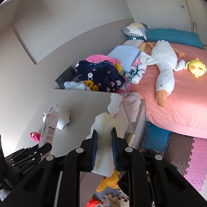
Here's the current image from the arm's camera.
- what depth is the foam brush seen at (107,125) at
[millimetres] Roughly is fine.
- 115 millimetres
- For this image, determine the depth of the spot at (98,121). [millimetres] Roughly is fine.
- 118 millimetres
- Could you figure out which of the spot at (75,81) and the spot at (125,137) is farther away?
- the spot at (75,81)
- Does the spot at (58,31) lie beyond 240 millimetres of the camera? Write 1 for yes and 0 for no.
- 1
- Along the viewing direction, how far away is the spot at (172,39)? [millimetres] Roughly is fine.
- 1022 millimetres
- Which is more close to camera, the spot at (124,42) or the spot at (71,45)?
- the spot at (71,45)
